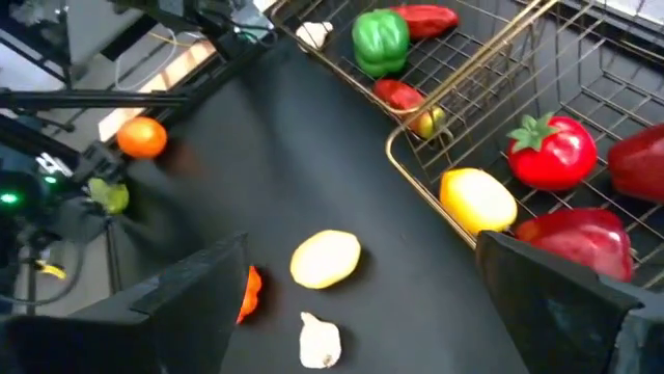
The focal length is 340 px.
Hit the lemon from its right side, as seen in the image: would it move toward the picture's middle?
Yes.

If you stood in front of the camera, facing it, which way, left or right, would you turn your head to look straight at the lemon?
Left.

